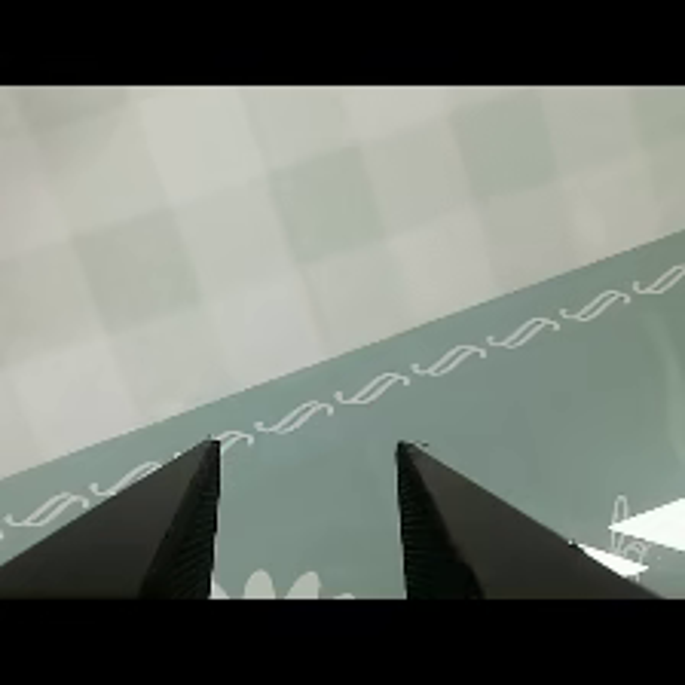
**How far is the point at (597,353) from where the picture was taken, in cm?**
Maybe 32.0 centimeters.

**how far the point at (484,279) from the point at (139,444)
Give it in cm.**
roughly 15.6 centimeters

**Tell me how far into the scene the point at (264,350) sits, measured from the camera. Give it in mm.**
293 millimeters or so.

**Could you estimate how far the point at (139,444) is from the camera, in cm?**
28.9 centimeters or so.

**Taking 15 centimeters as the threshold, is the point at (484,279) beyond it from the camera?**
Yes.

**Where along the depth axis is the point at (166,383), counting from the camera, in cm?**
Somewhere near 28.7 centimeters.

